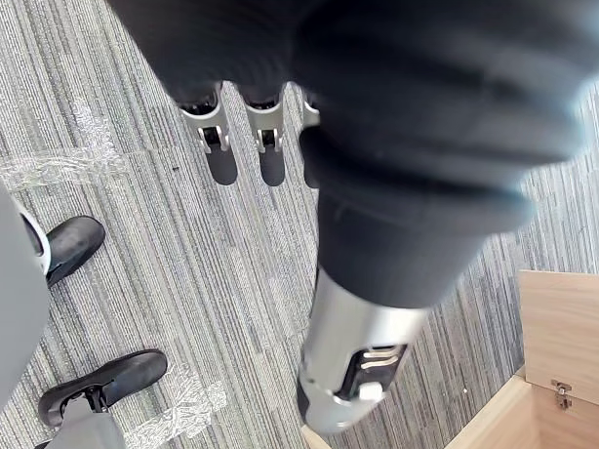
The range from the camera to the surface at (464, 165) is 4.4 centimeters.
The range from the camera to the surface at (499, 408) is 102.1 centimeters.
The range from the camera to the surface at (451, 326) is 98.9 centimeters.
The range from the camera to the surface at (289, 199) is 71.1 centimeters.
